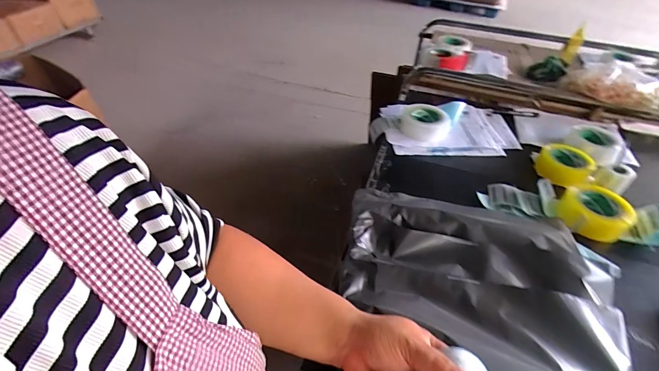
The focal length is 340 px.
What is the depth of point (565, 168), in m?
0.801
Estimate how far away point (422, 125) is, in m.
0.931
